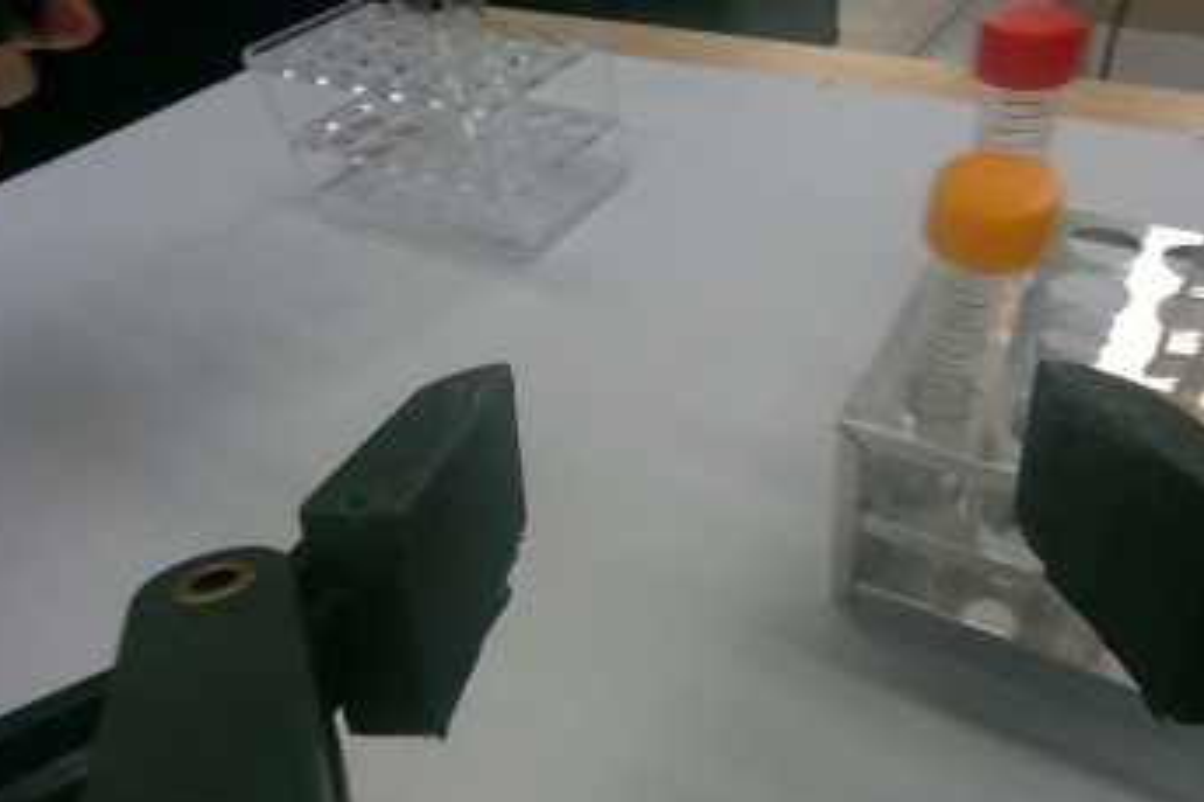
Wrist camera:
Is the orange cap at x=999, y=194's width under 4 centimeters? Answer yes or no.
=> yes
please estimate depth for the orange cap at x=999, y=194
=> 12 centimeters
